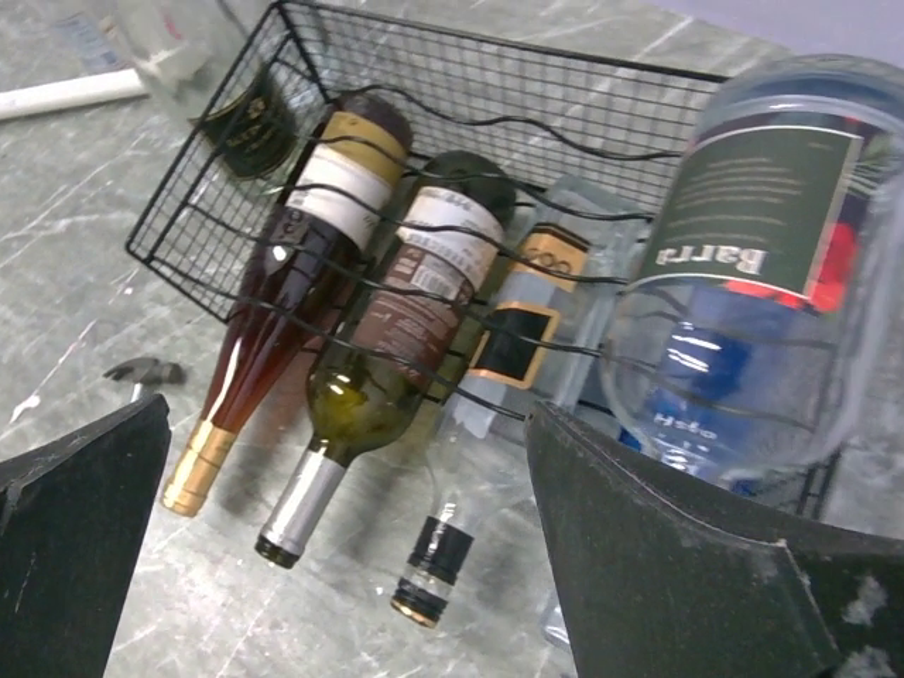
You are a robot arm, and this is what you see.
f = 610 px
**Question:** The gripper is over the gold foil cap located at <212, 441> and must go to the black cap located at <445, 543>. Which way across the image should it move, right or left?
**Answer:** right

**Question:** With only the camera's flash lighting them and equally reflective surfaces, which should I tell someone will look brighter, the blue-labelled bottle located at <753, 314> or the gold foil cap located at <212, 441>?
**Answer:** the blue-labelled bottle

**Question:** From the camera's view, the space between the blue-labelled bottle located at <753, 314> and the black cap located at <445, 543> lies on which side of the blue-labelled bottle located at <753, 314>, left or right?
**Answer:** left

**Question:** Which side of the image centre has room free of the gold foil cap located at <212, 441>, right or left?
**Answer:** right

